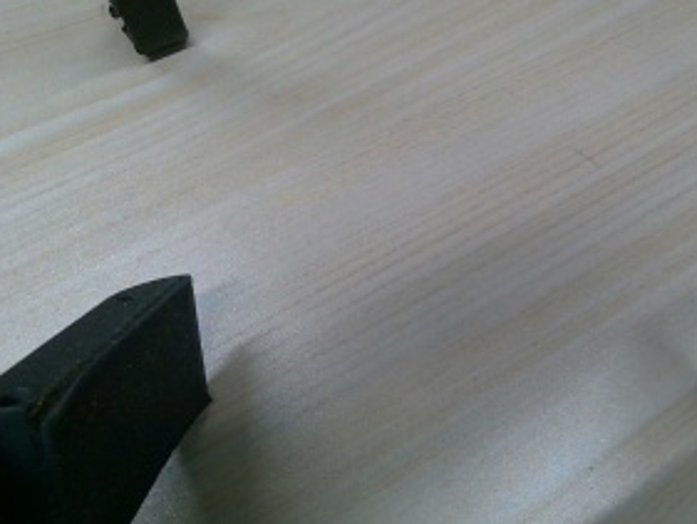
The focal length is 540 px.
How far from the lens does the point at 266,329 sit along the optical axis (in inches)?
4.22

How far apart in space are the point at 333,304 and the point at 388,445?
1.15 inches

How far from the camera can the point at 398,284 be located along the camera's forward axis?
10.8 centimetres

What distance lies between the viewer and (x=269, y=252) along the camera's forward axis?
0.376 ft

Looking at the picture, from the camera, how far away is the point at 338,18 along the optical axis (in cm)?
14.4

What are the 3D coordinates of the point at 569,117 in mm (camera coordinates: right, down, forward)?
(52, -34, 123)

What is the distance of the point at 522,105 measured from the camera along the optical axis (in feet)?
0.411

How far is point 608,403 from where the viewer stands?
0.093 meters

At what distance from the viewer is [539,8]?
0.139 meters

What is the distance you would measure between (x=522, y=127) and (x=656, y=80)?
0.124 feet

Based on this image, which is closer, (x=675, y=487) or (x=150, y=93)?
(x=675, y=487)

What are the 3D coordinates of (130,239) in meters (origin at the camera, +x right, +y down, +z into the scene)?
(-0.045, -0.005, 0.119)

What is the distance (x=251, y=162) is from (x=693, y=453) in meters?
0.106

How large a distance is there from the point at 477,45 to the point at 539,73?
0.018 meters

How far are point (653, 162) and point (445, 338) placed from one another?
6.4cm

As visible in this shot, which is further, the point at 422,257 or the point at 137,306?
the point at 422,257

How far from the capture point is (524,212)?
11.3cm

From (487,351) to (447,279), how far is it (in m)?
0.017

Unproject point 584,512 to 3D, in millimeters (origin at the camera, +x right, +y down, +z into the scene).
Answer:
(40, 42, 86)

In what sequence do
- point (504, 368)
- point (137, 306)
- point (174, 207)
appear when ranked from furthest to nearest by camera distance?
1. point (174, 207)
2. point (504, 368)
3. point (137, 306)

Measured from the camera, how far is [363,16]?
14.3 cm

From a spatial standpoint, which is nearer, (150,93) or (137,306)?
(137,306)

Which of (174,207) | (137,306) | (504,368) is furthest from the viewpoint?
(174,207)
